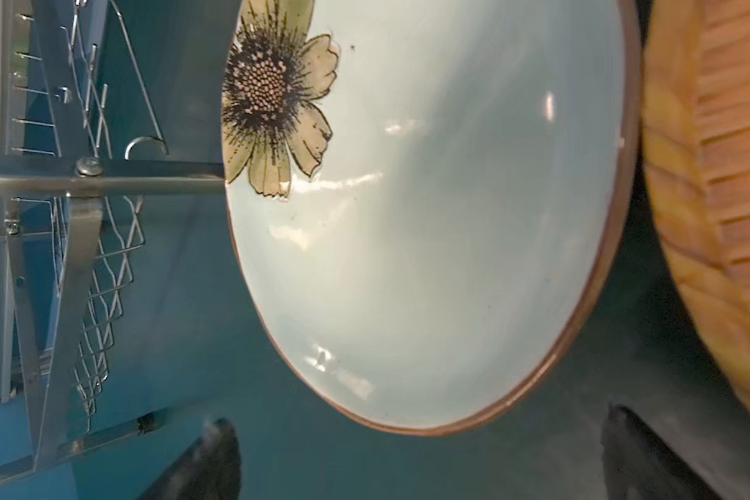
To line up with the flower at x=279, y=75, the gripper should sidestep left.
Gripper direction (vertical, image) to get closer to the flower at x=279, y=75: up.
